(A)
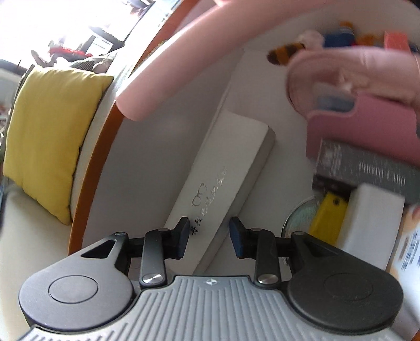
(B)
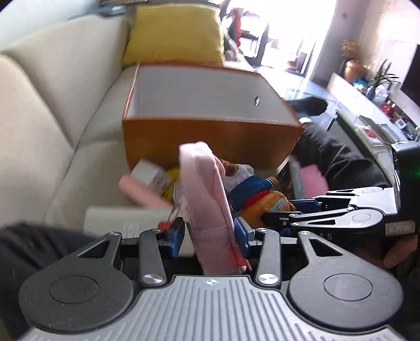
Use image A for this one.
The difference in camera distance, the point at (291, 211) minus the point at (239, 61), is -5.2 centimeters.
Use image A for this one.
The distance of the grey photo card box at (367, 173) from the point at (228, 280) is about 9.1 centimeters.
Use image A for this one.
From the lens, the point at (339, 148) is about 9.4 centimeters away.
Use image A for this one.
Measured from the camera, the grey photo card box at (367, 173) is 8.2 centimeters away.
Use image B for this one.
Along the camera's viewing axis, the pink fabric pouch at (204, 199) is 12.2 centimeters out.
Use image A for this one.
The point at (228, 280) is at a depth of 6.3 centimeters.
